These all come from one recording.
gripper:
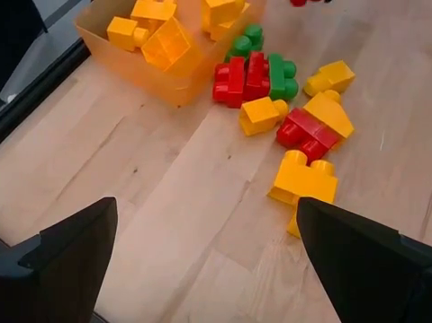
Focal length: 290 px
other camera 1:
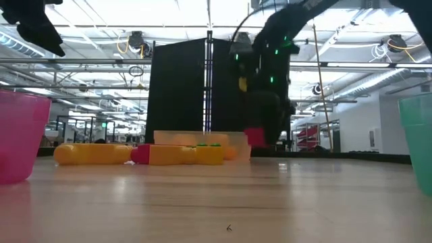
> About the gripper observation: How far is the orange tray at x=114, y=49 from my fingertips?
The fingertips are 315 mm from the orange tray at x=114, y=49.
